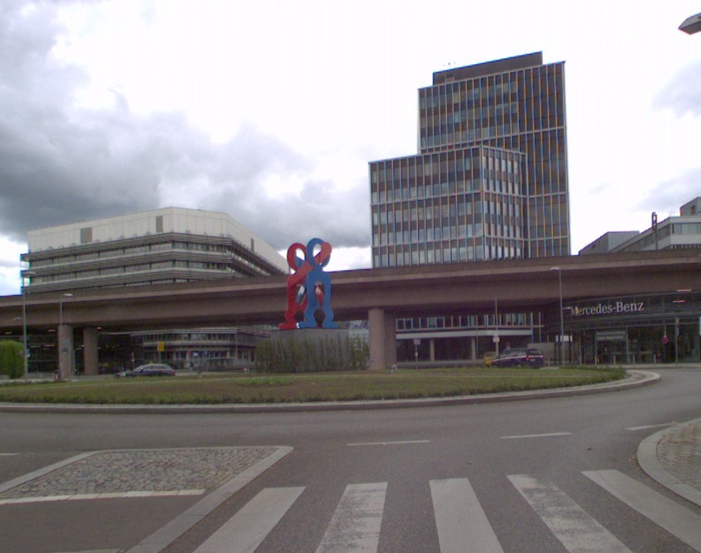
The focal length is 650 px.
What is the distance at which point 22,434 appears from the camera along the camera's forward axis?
15.0 meters

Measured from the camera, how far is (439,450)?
33.1 feet

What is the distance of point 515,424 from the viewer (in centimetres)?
1377

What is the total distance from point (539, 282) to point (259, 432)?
211 feet

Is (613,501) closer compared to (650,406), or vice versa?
(613,501)

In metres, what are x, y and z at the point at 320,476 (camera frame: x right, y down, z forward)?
(-0.36, 2.57, 8.21)

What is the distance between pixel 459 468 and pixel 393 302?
233 ft

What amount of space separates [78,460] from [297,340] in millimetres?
23565

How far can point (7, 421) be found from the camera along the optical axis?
57.7 feet

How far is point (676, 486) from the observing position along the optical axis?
665 centimetres

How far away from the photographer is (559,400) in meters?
19.2

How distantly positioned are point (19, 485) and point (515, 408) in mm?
12597

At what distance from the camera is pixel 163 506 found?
256 inches

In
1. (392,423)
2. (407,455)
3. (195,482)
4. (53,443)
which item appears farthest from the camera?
(392,423)

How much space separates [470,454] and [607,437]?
3.53 meters

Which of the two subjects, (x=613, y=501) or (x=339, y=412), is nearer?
(x=613, y=501)

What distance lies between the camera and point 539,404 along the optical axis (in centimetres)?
1803

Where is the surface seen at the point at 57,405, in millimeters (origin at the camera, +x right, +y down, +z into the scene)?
(-9144, 4075, 20760)

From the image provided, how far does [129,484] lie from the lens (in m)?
7.84

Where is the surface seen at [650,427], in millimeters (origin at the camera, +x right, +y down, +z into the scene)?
(6226, 3069, 12660)

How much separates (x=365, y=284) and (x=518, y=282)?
18.2 meters

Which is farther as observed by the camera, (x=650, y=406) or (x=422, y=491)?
(x=650, y=406)

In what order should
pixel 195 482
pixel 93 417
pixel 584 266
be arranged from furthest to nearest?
pixel 584 266
pixel 93 417
pixel 195 482
